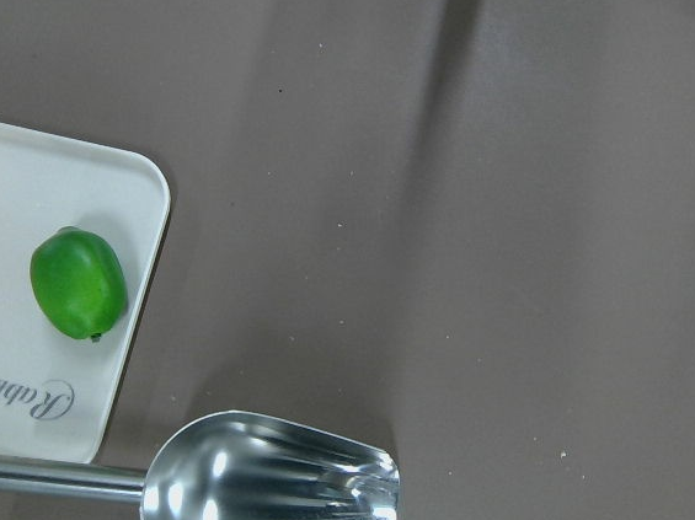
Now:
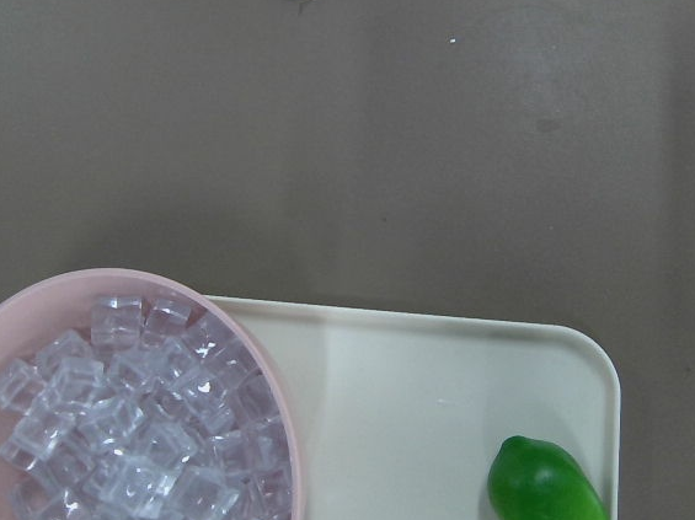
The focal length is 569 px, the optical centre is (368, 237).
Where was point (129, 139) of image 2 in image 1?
out of view
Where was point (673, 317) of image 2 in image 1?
[232, 163]
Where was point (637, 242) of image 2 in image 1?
[222, 103]
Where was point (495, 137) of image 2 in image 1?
[137, 3]
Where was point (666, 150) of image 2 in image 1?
[261, 36]
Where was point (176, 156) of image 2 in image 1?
out of view
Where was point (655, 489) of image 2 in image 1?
[185, 290]
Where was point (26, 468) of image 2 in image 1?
out of view
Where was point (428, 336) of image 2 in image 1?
[42, 152]
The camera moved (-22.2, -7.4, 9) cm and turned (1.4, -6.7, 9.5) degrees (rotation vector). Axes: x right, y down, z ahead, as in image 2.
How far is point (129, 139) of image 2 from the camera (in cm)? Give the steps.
Match in image 1: out of view, so can't triangulate
Depth by eye: about 39.7 cm
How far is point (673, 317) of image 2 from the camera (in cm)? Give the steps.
Match in image 1: (232, 163)
Lens distortion: small
With the camera's turn undone = (232, 163) rotated by (-1.4, 6.7, -9.5) degrees = (292, 196)
Parallax in x = 292 - 673 = -381 px
Pixels from centre = 292 - 368 = -76 px
Depth = (focal length * move right - pixels from centre * move ahead) / parallax = (569 * (-22.2) - (-76) * 9) / (-381) = (-12631.8 - (-684)) / (-381) = -11947.8 / (-381) = 31.4 cm
